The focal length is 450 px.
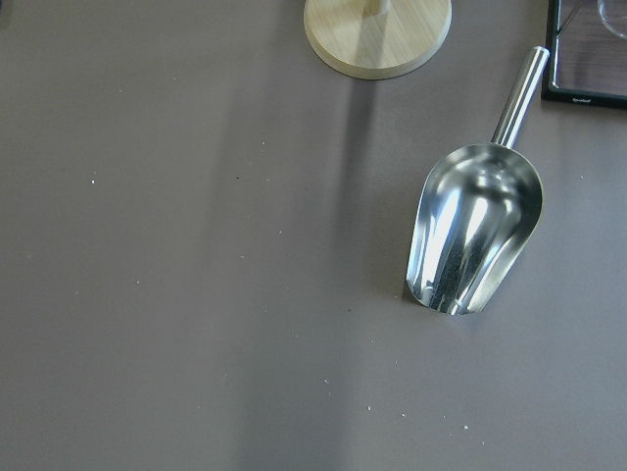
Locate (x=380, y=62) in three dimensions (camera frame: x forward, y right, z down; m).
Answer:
(0.452, 0.066, -0.171)

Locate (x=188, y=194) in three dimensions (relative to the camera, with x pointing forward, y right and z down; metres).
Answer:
(0.449, -0.125, -0.039)

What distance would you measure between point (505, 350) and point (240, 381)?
0.763ft

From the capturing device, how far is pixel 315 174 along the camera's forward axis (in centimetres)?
44.2

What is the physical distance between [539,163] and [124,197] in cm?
40.3

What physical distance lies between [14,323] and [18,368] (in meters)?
0.04

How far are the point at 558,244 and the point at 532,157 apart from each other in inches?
3.36

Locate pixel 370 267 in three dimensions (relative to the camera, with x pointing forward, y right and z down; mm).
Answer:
(417, 52, 31)

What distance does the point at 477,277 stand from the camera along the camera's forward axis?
1.263 ft

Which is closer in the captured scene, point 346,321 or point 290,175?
point 346,321

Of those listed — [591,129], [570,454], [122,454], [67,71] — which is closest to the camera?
[570,454]

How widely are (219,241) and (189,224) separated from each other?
36 mm

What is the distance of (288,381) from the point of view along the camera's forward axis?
1.315ft

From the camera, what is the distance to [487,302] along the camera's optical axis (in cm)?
40.0

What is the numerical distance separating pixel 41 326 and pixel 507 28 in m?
0.55

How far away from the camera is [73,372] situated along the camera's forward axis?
42.0 centimetres

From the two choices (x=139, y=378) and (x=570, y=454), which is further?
(x=139, y=378)

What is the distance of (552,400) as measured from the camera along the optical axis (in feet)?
1.24

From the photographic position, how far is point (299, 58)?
47.2 cm

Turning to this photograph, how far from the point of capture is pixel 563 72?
0.43 metres

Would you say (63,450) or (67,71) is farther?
(67,71)

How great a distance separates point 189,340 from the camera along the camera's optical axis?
0.42 meters

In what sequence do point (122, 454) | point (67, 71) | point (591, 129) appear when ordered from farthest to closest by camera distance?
point (67, 71) > point (591, 129) > point (122, 454)
